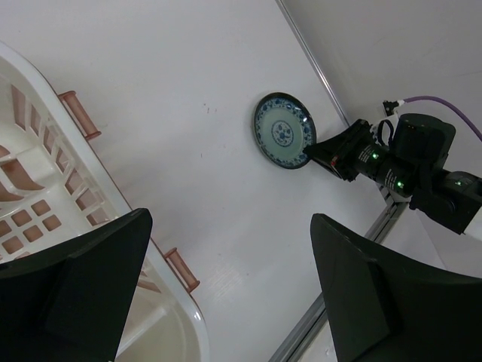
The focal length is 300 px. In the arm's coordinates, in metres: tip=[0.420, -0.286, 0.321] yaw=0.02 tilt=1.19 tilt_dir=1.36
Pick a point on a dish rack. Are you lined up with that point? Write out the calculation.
Dish rack: pixel (59, 194)
Going straight down, the gripper lands at: (124, 240)
Offset right in the picture ≈ -0.085 m
Offset up in the picture ≈ 0.052 m
Picture right, in the arm's axes = (cos(yaw), sin(yaw)) = (cos(0.02), sin(0.02)) = (1.000, 0.020)
Picture up, in the arm's axes = (-sin(yaw), cos(yaw)) = (-0.020, 1.000)
Move = offset right · picture right + offset up · picture up = -0.085 · (1.000, 0.020) + 0.052 · (-0.020, 1.000) = (-0.086, 0.050) m
New position = tip + move = (0.420, -0.286) + (-0.086, 0.050) = (0.334, -0.236) m
Distance to move = √((-0.086)² + 0.050²) = 0.099 m
Lined up (within 0.02 m)? 0.099 ≥ 0.02, so no
